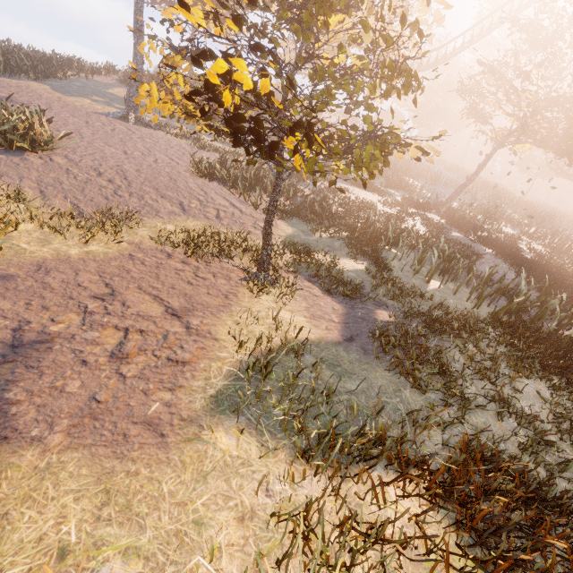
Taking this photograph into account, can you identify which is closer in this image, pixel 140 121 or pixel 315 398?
pixel 315 398

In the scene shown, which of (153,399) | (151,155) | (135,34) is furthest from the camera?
(135,34)

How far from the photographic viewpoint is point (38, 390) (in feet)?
10.2

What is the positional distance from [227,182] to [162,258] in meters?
6.81

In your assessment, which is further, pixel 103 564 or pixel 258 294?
pixel 258 294

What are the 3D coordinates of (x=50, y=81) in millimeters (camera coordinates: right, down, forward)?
(-16507, -14377, 20047)

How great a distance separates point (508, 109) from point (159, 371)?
221 feet

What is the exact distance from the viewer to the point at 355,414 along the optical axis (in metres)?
3.75

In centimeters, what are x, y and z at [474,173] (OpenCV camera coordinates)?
(1489, -895, 2264)

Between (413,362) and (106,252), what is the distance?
708 centimetres

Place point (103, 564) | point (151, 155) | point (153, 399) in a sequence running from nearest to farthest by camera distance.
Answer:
point (103, 564) < point (153, 399) < point (151, 155)

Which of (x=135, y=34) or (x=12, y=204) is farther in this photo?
(x=135, y=34)

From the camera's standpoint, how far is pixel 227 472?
2840 millimetres

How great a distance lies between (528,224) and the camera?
2605 centimetres

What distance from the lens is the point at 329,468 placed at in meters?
3.16

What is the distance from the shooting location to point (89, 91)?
2092 centimetres

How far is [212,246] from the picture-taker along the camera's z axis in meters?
8.07

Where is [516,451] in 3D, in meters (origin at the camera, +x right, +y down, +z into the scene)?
(3.78, 2.72, 4.72)

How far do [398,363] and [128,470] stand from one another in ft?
14.4

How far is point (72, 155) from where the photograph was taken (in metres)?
10.1

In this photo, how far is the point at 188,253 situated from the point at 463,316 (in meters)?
7.69

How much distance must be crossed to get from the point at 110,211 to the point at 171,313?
183 inches

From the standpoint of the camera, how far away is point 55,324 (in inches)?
162
